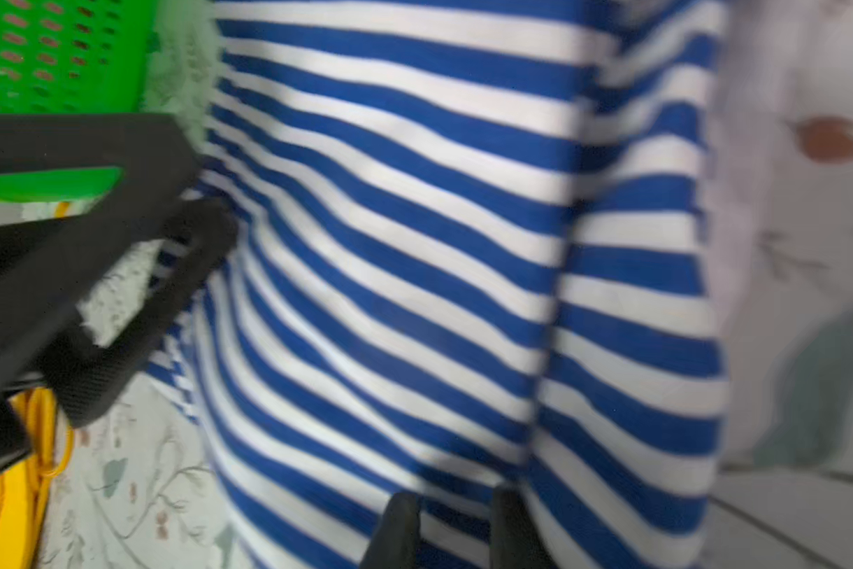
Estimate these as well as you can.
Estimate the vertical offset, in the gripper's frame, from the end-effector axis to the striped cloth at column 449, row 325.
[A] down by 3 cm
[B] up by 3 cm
[B]
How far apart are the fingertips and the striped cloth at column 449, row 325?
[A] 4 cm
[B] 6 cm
[A]
